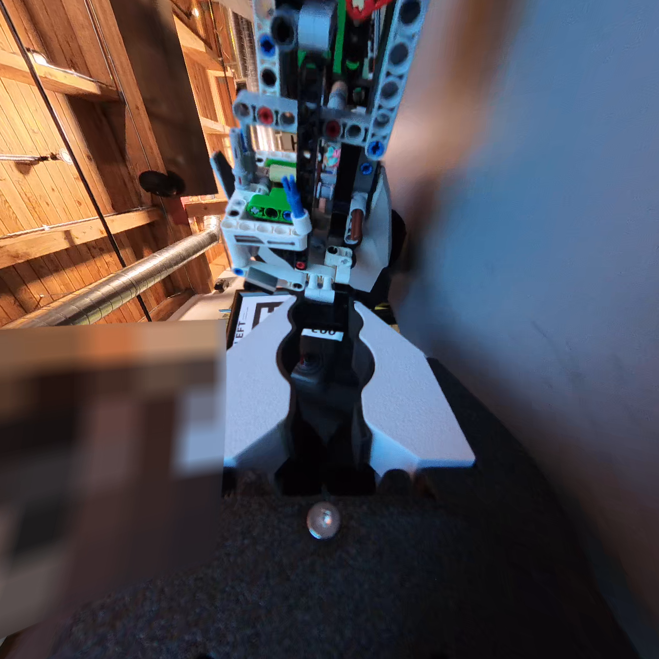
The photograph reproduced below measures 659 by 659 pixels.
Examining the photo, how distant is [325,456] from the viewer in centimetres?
25.7

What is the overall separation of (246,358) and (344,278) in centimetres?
8.2

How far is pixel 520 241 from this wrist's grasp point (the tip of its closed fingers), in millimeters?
91

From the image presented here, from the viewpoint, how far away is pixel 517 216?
3.34 inches

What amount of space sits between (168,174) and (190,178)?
0.875 feet

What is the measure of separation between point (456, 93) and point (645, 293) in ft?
0.382

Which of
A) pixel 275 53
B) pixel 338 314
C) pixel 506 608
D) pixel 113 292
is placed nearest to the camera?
pixel 506 608

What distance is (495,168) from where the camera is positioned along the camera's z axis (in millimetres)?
95

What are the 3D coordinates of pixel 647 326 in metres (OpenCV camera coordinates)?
(0.058, 0.000, 0.051)

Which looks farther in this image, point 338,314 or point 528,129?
point 338,314

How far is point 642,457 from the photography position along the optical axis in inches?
2.09

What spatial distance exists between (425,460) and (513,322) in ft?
0.187

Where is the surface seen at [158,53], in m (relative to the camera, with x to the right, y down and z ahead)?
(-1.924, -3.107, 3.115)

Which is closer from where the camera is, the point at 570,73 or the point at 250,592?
the point at 250,592

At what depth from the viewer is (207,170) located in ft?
11.947

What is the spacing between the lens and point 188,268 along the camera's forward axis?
427.1 centimetres

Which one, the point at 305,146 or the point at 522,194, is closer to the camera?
the point at 522,194

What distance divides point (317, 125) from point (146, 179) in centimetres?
429.3

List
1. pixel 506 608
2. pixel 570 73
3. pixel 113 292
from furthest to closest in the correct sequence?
pixel 113 292, pixel 570 73, pixel 506 608

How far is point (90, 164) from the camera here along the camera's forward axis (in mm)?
3063

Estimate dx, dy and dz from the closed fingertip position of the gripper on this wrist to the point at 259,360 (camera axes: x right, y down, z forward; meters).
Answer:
(-0.023, 0.025, -0.060)

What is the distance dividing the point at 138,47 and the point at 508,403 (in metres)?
4.857

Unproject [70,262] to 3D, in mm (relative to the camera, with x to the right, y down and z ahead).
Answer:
(-2583, -667, 2762)

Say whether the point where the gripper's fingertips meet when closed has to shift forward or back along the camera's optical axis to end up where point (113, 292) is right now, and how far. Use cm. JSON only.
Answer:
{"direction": "forward", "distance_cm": 208.4}

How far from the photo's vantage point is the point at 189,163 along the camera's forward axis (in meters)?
3.595

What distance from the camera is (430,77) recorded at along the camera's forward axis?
0.147m

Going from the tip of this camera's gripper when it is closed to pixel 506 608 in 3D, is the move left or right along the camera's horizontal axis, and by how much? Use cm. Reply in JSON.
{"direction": "right", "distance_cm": 2.6}
